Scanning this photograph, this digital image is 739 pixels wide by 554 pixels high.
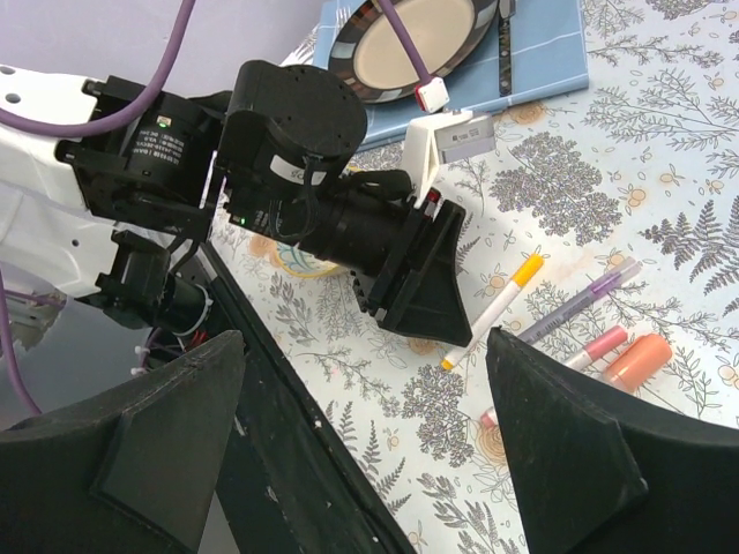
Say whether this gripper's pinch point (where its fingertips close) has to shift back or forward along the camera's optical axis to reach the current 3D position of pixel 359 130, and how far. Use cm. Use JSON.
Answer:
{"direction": "forward", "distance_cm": 8.9}

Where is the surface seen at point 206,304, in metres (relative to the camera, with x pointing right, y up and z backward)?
(-0.196, -0.026, -0.542)

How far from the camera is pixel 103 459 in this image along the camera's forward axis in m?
0.07

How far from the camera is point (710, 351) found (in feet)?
0.99

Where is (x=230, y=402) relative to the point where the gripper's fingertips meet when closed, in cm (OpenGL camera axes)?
(-4.0, -1.6, 1.6)

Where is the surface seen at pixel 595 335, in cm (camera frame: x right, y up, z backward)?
(17.0, -4.0, -34.1)

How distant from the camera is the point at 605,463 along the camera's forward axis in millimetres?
74

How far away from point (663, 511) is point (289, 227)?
0.842 ft

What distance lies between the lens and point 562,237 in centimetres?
38.2

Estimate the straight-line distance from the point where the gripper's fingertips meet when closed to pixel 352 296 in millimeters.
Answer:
312

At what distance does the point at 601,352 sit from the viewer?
1.073 feet

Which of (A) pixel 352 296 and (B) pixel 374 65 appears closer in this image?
(A) pixel 352 296

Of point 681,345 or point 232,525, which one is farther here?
point 232,525

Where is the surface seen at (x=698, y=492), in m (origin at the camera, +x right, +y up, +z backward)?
(0.040, -0.025, -0.054)

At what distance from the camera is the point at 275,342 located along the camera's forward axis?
48.5 cm

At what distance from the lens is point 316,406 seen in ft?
1.42

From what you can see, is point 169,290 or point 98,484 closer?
point 98,484

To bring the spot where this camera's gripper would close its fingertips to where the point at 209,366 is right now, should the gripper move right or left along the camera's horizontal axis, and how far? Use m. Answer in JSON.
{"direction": "left", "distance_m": 0.039}

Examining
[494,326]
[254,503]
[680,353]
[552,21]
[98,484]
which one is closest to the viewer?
[98,484]

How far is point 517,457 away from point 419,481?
26.6 cm

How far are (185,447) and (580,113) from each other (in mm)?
444

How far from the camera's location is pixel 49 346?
70.2 cm

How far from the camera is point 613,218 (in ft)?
1.21

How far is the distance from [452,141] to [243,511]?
0.37 metres

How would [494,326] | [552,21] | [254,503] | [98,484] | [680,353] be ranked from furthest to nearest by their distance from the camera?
1. [552,21]
2. [254,503]
3. [494,326]
4. [680,353]
5. [98,484]

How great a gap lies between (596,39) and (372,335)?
1.201 feet
